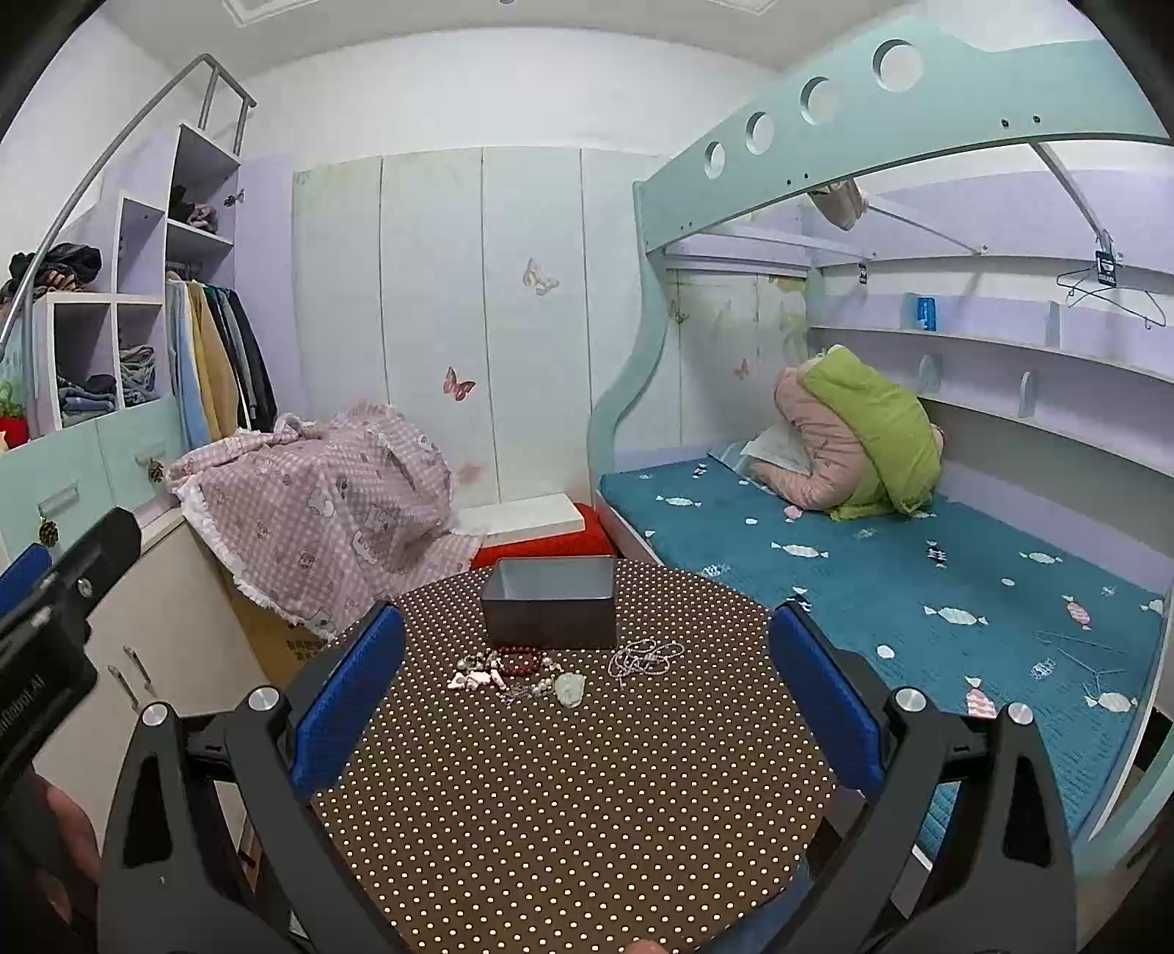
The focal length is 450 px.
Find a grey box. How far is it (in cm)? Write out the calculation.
Position in the image: (560, 601)
Edge pixels: (481, 605), (614, 602)
Size in pixels = √((614 − 481)² + (605 − 602)²) = 133 px
Physical size ≈ 14.0 cm
Depth = focal length × physical size / size in pixels = 450 × 14.0 / 133 = 47.4 cm
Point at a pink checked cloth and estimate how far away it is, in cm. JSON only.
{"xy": [323, 521], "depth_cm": 91.0}
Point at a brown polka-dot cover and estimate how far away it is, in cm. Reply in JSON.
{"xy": [658, 809], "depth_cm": 26.8}
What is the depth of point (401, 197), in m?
1.374
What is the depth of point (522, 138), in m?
1.420
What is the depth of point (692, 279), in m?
1.748
